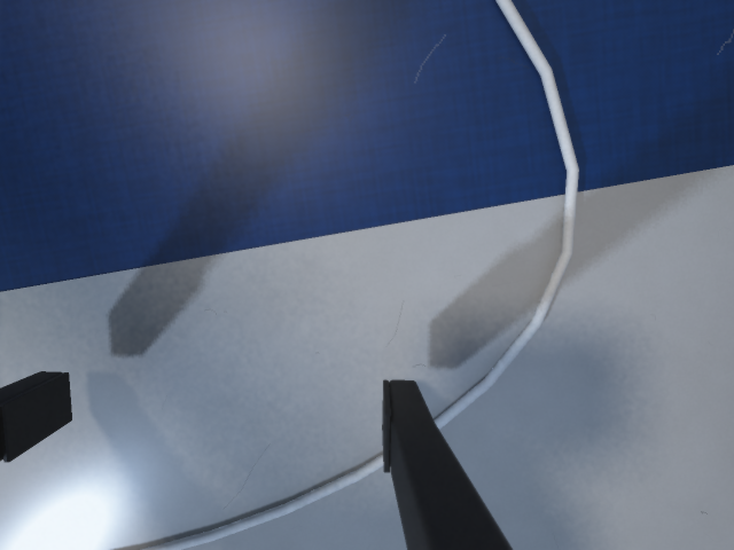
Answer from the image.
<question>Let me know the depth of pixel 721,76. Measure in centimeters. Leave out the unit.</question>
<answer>12.2</answer>
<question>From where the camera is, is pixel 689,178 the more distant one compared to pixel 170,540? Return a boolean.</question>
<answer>False</answer>
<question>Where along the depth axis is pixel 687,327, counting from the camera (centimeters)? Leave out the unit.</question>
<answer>13.3</answer>
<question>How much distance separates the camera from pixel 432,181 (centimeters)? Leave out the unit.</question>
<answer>12.9</answer>
